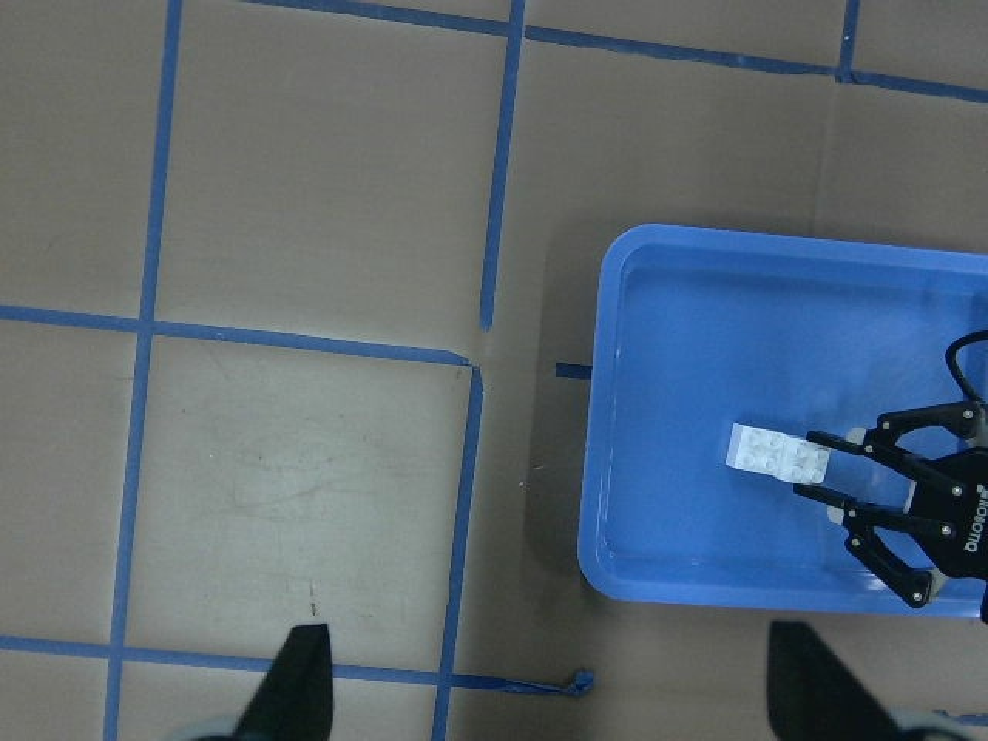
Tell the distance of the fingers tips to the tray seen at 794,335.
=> Approx. 441 mm
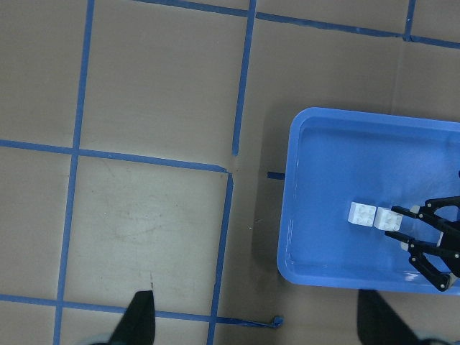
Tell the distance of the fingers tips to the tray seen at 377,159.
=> Approx. 436 mm
